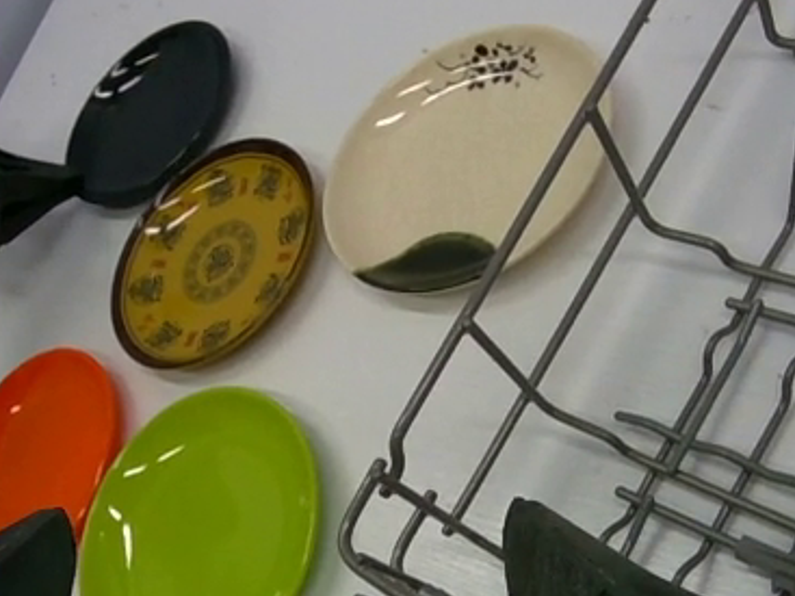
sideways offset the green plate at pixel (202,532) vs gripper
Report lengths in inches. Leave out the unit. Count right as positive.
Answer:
-2.0
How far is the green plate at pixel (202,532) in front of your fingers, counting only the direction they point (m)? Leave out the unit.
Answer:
0.146
